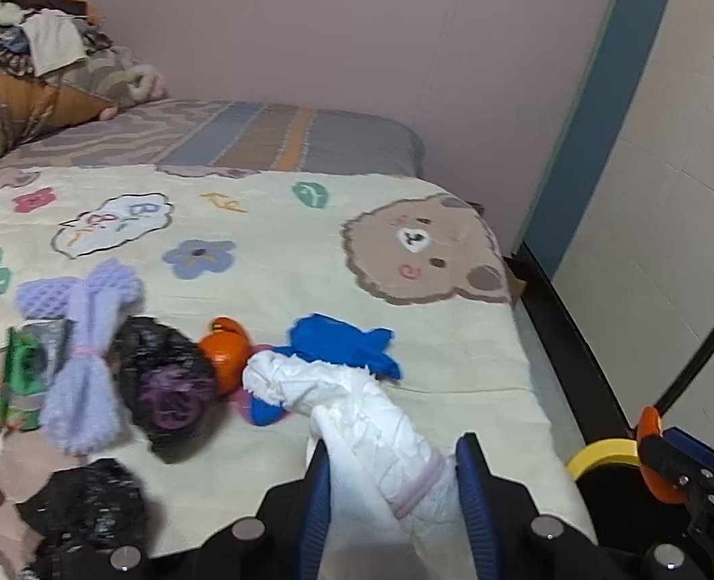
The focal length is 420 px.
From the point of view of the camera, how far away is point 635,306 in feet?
3.231

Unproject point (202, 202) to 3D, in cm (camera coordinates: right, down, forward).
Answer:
(-21.8, -12.7, 55.0)

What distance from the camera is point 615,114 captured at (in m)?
1.167

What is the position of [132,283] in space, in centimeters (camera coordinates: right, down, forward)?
(-20.1, -1.2, 33.6)

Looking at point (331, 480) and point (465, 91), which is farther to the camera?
point (465, 91)

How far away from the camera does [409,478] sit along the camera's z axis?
0.099m

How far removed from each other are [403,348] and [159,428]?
21.1 cm

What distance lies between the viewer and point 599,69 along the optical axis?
4.178ft

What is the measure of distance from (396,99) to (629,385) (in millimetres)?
1314

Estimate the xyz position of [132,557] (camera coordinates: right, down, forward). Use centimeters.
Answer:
(-4.6, 4.9, 6.0)

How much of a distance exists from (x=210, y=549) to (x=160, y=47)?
1.878 meters

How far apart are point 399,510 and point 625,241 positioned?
4.183ft

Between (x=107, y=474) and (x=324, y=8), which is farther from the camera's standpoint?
(x=324, y=8)

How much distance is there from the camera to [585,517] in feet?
0.774

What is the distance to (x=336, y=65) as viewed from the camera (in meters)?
1.462

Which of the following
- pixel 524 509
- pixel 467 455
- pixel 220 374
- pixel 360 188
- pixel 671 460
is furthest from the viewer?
pixel 360 188

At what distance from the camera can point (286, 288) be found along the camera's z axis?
39.2 centimetres

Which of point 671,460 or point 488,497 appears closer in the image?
point 488,497

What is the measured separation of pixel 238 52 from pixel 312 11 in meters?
0.326

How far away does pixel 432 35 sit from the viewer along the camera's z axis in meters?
1.376

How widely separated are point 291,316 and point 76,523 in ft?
0.829

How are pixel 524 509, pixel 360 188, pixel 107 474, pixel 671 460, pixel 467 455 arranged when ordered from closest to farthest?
1. pixel 524 509
2. pixel 467 455
3. pixel 671 460
4. pixel 107 474
5. pixel 360 188

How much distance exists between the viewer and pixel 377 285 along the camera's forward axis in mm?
416
